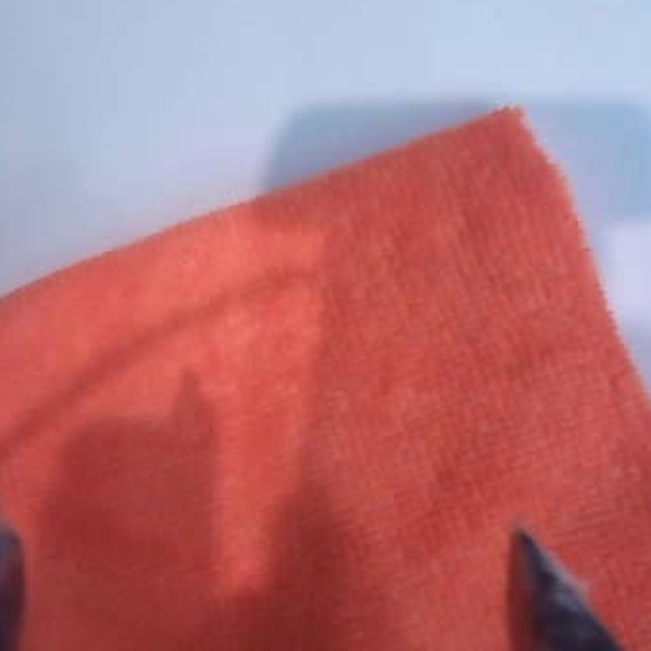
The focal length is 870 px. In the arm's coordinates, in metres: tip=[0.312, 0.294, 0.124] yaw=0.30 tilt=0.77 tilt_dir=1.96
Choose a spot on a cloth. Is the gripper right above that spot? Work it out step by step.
Cloth: at (294, 381)
Going straight down, the gripper lands at: (333, 480)
Gap right in the picture ≈ -0.008 m
Gap up in the picture ≈ 0.018 m
Picture right, in the arm's axes = (cos(yaw), sin(yaw)) = (cos(0.30), sin(0.30)) = (0.955, 0.296)
Picture up, in the arm's axes = (-sin(yaw), cos(yaw)) = (-0.296, 0.955)
Move = gap right · picture right + gap up · picture up = -0.008 · (0.955, 0.296) + 0.018 · (-0.296, 0.955) = (-0.013, 0.015) m
Goal = tip + move = (0.312, 0.294) + (-0.013, 0.015) = (0.299, 0.309) m
Distance to move = √((-0.013)² + 0.015²) = 0.01985 m
Lined up (within 0.02 m)? 0.01985 < 0.02, so yes
